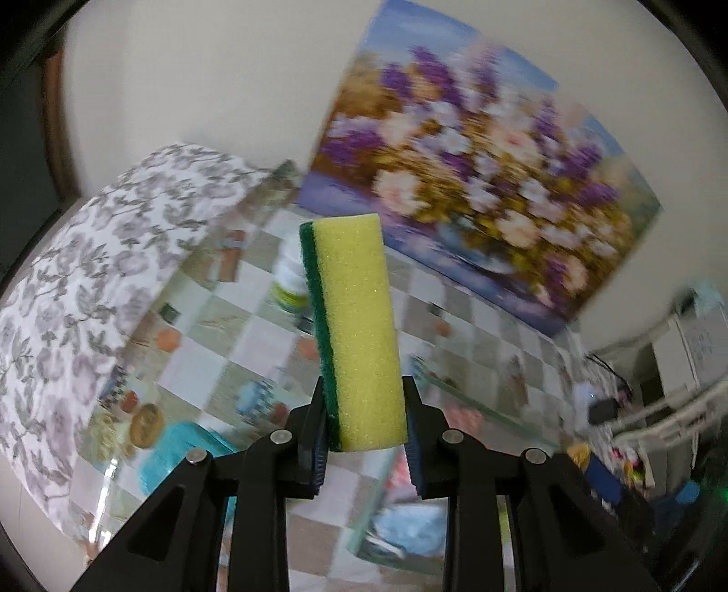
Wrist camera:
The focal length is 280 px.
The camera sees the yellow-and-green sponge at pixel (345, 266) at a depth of 10 cm.
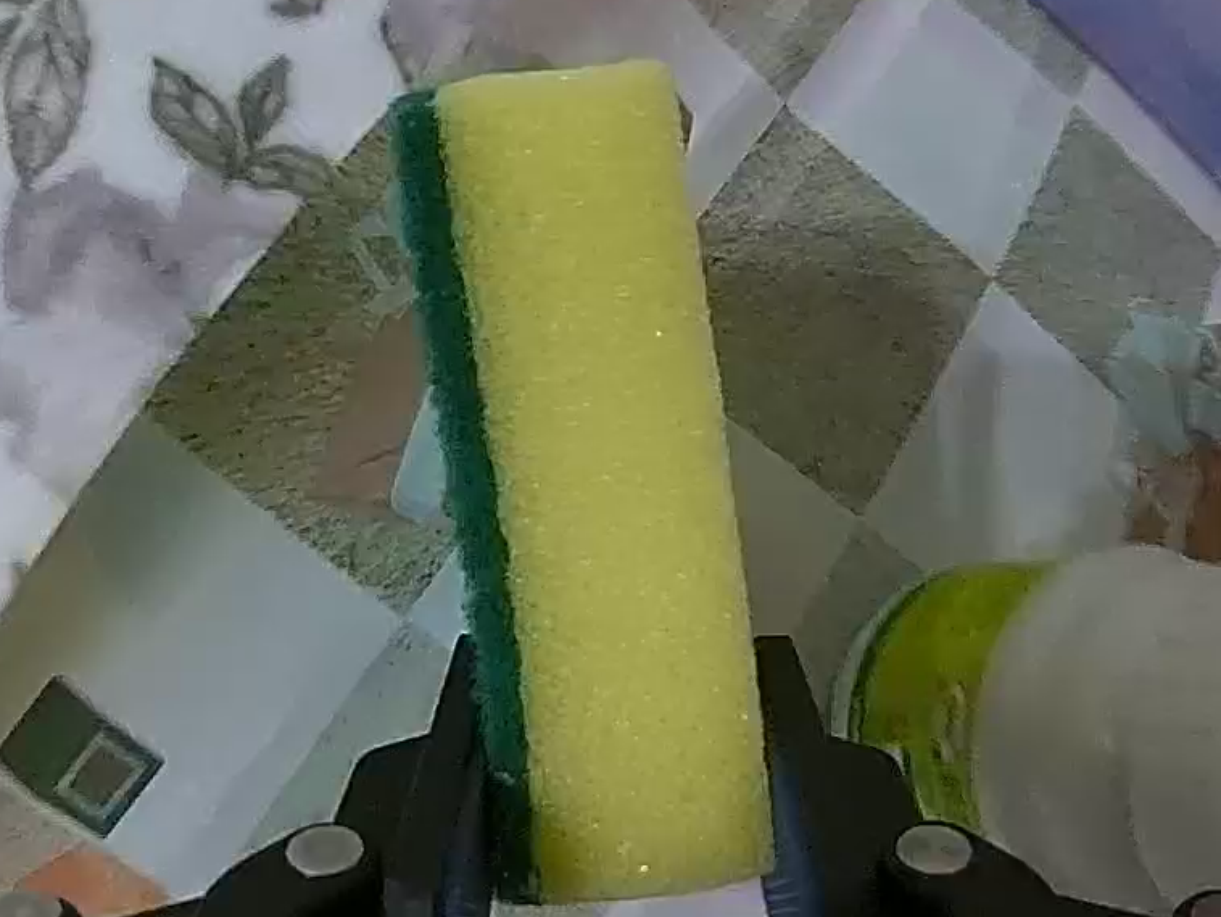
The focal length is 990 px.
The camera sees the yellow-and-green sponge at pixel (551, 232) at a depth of 11 cm.
